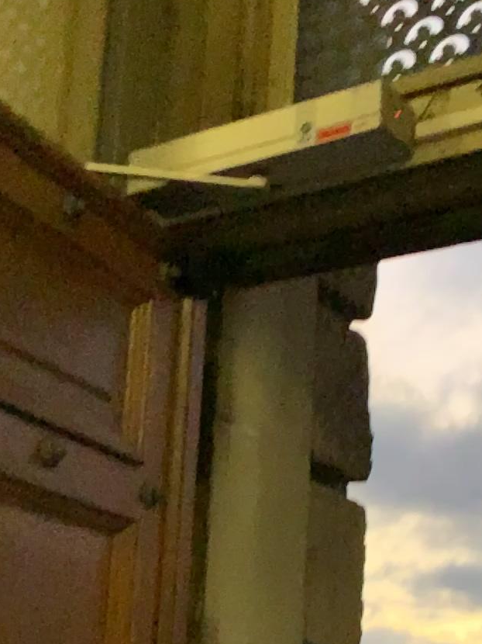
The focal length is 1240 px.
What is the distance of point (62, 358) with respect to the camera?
2.41 metres

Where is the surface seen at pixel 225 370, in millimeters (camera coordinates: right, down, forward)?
(-37, 116, 2971)

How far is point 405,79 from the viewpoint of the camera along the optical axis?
8.81 ft

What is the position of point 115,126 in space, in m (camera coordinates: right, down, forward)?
(-0.31, -0.48, 3.15)

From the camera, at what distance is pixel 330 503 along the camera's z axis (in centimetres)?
333

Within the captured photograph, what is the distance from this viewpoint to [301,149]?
2692mm

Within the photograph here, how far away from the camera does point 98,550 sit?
8.02 ft

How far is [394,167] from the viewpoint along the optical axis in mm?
2673

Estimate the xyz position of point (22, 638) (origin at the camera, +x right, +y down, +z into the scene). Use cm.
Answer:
(-40, 57, 220)

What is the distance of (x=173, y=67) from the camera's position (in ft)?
10.4

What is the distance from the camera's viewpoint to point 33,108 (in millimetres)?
3213

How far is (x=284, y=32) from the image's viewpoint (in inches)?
122
